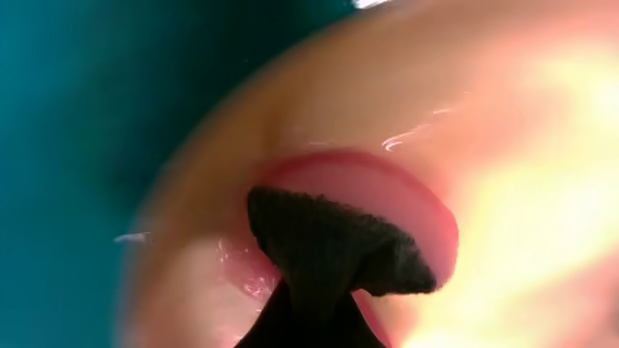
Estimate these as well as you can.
Tell me the distance between the camera and the point at 230,150. I need it in cm.

Around 8 cm.

distance from camera to the point at 285,39? I need it in cm.

Around 7 cm.

Quick one: depth of the point at 194,132? I need it in cm.

Around 8 cm.

Is it more than 4 cm from the camera to the point at 54,229? Return a boolean.

True

